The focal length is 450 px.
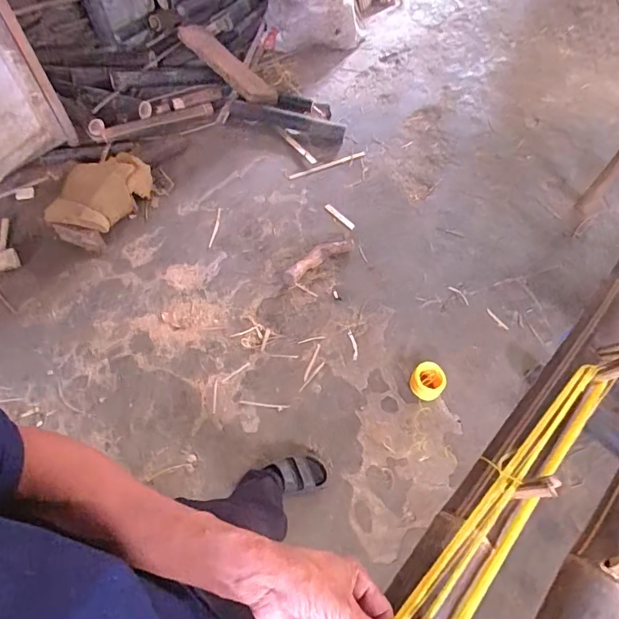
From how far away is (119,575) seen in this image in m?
0.311

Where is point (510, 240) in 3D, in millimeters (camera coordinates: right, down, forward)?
(739, -253, 1650)

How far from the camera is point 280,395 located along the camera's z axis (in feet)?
4.497

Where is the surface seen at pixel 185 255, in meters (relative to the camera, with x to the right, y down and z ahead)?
(-0.443, -0.195, 1.612)

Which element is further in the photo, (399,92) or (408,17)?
(408,17)

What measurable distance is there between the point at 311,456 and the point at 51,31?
7.255 ft

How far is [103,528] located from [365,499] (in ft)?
3.240

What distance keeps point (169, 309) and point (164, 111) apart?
964 mm

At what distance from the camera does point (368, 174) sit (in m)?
1.760

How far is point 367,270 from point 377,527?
81.9cm

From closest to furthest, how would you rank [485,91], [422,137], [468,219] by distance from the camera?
[468,219] → [422,137] → [485,91]

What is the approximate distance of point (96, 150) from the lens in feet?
6.119

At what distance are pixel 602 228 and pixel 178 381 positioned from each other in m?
1.659

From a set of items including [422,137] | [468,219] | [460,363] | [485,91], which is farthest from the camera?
[485,91]

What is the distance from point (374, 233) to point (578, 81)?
1.340m

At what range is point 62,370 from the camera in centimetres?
142.5

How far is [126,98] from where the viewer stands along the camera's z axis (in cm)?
197.0

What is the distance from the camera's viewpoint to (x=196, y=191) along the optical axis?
1748mm

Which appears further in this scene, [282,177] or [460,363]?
[282,177]

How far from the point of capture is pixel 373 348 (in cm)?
144.9

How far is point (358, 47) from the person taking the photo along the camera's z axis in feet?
6.836

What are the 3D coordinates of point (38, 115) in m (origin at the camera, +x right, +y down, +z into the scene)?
(-1.075, -0.769, 1.785)

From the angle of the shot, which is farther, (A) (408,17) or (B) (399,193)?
(A) (408,17)
